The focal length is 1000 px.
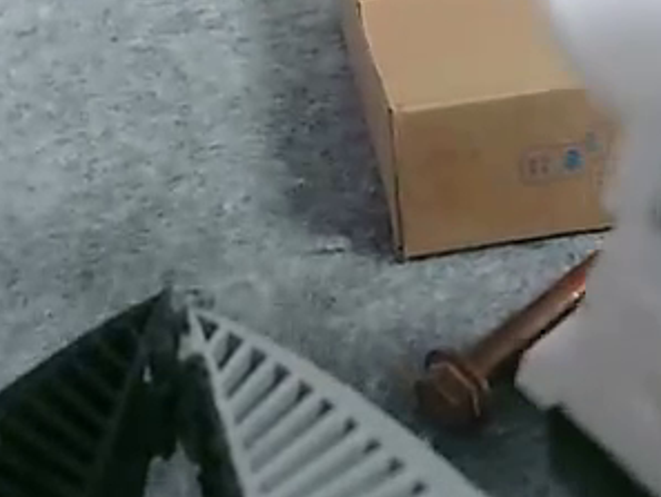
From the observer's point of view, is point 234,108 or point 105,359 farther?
point 234,108

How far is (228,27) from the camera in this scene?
0.39 metres

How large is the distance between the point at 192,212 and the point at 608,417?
0.19 m

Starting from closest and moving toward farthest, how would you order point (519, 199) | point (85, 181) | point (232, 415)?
point (232, 415) < point (519, 199) < point (85, 181)

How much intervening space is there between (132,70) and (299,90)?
0.07 meters

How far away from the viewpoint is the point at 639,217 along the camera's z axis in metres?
0.12

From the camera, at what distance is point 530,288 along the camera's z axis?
27.5 centimetres

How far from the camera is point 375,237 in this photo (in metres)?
0.29

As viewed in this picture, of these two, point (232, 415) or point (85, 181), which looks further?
point (85, 181)

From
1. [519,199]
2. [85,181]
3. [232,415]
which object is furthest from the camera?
[85,181]

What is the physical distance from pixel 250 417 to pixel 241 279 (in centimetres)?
17.9

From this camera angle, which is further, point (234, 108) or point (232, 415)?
point (234, 108)

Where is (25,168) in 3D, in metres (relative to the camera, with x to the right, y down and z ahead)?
(-0.106, -0.028, 0.341)

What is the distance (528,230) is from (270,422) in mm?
183

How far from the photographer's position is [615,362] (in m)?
0.14

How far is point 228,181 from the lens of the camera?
32.2 cm

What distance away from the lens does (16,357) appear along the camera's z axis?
0.28m

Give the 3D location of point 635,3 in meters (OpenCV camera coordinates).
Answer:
(0.039, -0.032, 0.131)

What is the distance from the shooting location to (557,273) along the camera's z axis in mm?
277

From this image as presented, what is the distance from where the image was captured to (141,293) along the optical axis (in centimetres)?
29.0

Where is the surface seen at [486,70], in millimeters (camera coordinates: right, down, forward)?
(53, -61, 343)

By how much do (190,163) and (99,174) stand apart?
0.03 metres

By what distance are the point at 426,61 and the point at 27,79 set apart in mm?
156
